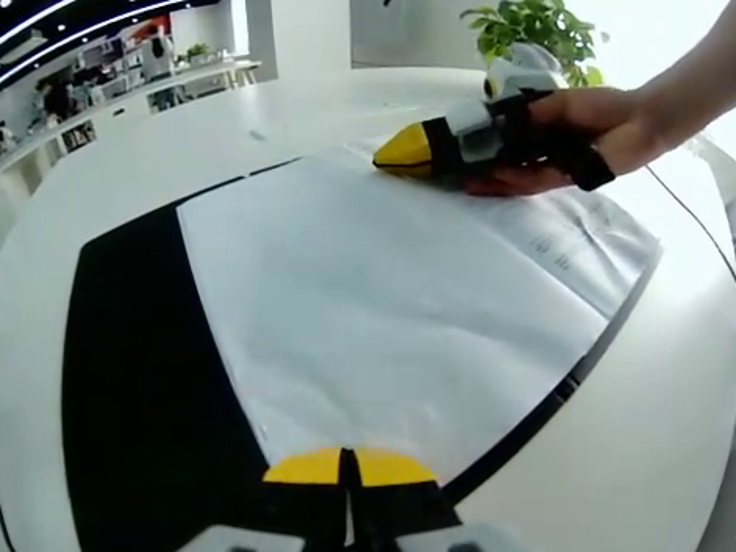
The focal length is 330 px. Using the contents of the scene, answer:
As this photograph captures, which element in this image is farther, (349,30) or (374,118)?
(349,30)

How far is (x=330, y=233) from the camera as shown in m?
0.223

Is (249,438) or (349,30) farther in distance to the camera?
(349,30)

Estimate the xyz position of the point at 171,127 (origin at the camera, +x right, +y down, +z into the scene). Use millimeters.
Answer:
(-394, -312, 537)

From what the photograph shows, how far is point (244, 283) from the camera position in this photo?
0.189 meters

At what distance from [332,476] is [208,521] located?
6.5cm

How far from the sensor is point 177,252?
0.714ft

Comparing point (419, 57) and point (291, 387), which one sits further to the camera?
point (419, 57)

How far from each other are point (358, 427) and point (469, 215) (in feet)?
0.567

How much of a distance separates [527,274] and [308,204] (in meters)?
0.169

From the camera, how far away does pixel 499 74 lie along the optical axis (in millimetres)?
239

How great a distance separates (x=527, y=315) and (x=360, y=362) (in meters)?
0.095

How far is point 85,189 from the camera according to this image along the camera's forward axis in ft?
1.141

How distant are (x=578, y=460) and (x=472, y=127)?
221 mm

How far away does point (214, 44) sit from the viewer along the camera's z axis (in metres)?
4.554

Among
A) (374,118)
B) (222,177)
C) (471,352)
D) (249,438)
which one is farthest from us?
(374,118)

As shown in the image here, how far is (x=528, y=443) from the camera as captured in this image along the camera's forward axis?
0.120m

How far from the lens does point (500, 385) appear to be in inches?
5.44

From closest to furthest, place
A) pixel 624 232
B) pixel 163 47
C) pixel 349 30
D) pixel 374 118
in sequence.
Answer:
1. pixel 624 232
2. pixel 374 118
3. pixel 349 30
4. pixel 163 47

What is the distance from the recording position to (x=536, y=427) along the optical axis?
12.4cm

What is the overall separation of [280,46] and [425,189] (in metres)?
2.715

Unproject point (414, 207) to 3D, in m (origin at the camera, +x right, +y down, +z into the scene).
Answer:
(0.035, -0.052, 0.243)

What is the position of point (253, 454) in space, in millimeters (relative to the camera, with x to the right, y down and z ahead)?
(-46, 73, 115)
